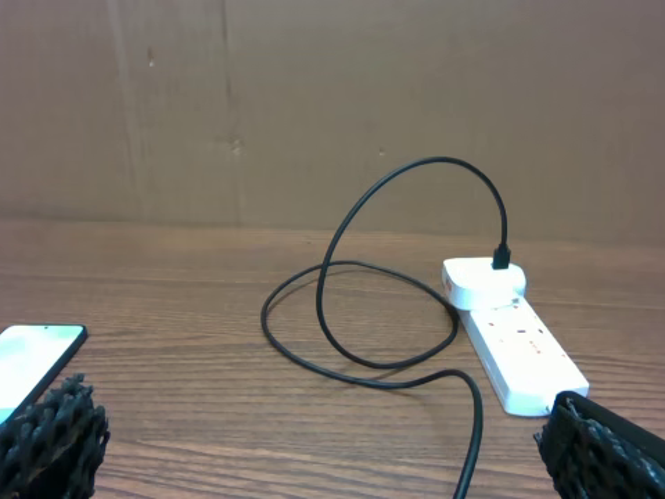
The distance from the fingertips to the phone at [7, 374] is 372 mm.
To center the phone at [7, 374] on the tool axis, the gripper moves 259 mm to the left and 168 mm down.
